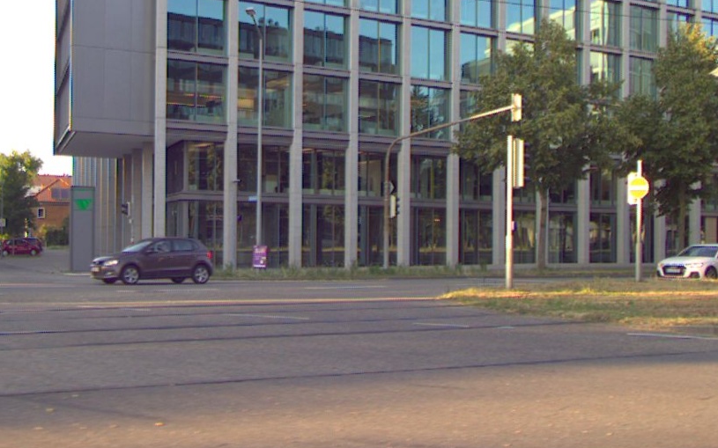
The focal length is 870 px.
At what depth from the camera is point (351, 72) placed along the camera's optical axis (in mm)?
50477

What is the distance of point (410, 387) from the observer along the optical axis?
7.83 metres

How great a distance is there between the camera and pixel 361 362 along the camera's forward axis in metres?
8.98

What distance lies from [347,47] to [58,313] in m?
39.9

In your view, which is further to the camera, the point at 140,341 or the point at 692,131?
the point at 692,131

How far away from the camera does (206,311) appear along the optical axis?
43.8 feet

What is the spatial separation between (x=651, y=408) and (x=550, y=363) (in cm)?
210

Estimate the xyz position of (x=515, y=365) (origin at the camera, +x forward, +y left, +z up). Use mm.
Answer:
(9206, -1518, -1372)

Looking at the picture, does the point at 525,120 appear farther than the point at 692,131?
No

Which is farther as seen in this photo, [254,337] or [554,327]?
[554,327]

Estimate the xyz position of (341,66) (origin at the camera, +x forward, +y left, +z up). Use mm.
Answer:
(50211, 1137, 8633)

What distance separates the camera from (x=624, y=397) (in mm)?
7962

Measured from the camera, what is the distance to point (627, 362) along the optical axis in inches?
387

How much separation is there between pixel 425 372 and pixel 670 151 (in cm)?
4185

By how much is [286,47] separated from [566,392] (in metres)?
42.2

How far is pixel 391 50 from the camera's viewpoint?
2085 inches

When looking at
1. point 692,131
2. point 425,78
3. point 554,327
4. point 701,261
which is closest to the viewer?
point 554,327

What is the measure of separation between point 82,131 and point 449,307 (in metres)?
34.1

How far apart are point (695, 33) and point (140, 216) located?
100 feet

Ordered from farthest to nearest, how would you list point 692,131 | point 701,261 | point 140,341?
1. point 692,131
2. point 701,261
3. point 140,341

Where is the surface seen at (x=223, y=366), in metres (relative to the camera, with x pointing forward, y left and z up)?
(8.10, 1.28, -1.30)

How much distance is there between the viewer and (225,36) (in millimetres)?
45596

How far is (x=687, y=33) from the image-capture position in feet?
161
